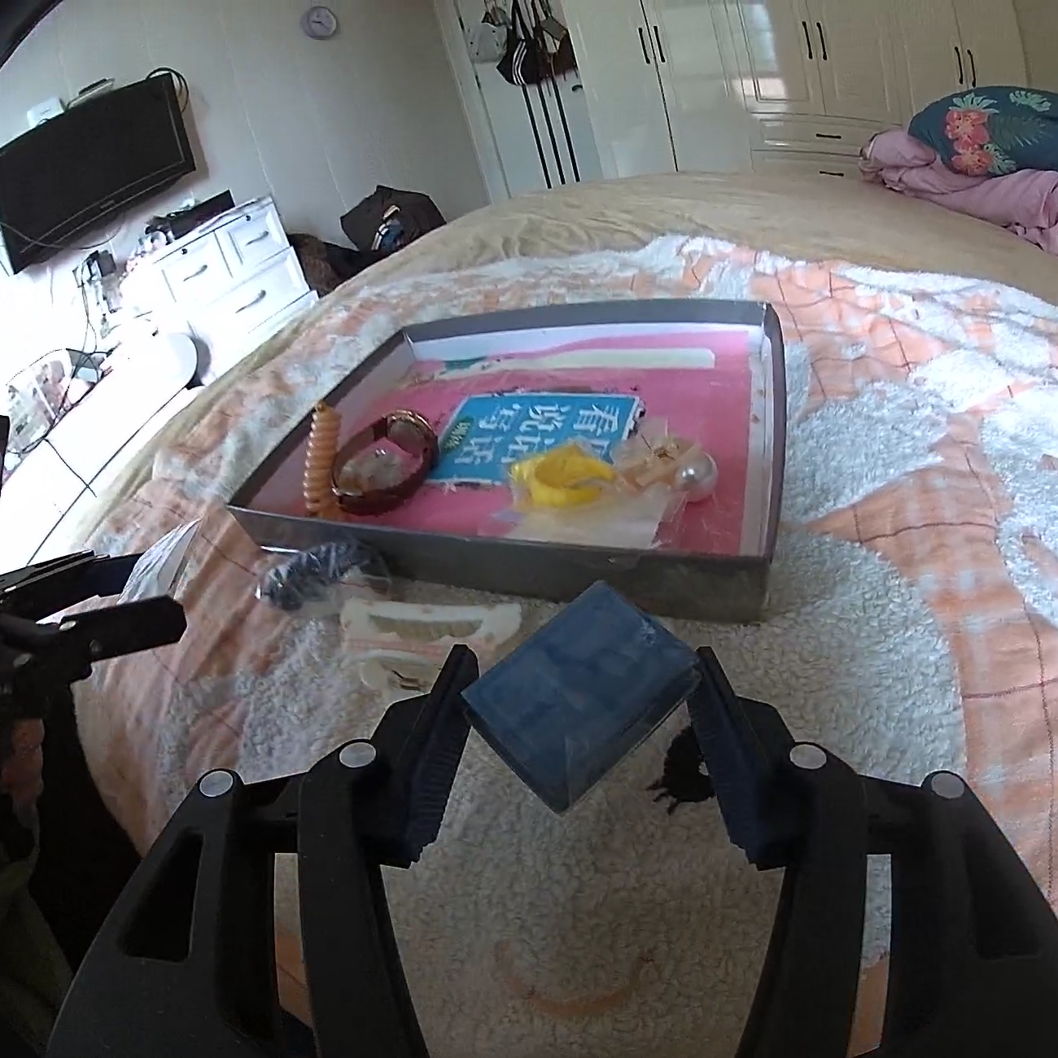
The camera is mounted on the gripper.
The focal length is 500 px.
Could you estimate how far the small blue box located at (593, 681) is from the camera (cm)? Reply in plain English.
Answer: Maybe 9.5 cm.
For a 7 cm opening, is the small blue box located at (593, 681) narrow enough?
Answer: yes
